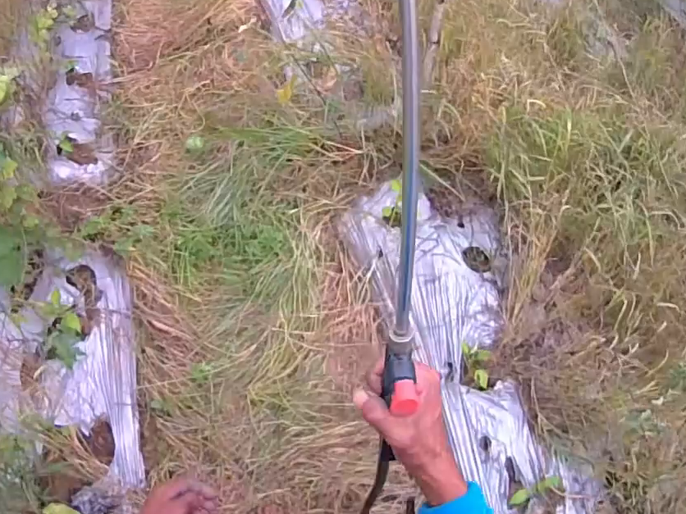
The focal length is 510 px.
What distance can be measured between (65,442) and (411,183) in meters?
1.191

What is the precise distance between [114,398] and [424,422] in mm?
1181

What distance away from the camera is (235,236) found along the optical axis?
1659 millimetres

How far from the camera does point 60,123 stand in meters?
1.719

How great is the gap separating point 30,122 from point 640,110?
7.271ft

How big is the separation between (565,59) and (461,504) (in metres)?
1.967

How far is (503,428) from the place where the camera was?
4.420 feet

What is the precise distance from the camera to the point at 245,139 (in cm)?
177.5

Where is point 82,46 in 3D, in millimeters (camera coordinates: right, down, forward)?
(-1267, -1033, 2086)

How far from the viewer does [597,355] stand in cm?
114.6

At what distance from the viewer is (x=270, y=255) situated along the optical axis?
5.335 feet

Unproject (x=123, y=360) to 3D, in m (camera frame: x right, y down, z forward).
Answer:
(-0.642, 0.328, 1.387)

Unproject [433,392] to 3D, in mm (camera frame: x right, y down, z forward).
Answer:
(85, 123, 443)

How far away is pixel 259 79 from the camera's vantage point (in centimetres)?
187.9

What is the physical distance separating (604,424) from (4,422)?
5.090ft

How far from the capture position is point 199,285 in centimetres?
158.0

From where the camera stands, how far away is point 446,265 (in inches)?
61.55
